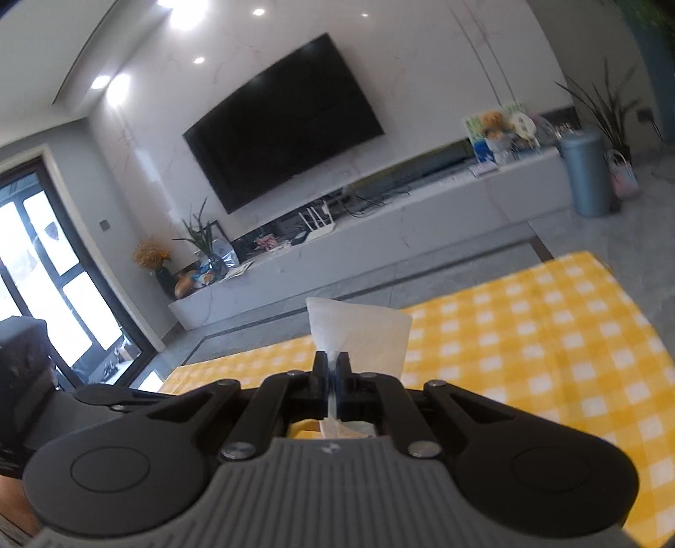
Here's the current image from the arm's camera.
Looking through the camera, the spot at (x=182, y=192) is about 221 cm away.
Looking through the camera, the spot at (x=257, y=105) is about 163 cm away.
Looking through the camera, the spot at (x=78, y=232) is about 213 cm away.
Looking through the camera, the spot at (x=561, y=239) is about 112 cm away.
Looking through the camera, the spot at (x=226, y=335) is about 213 cm away.
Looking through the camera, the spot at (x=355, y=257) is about 183 cm away.
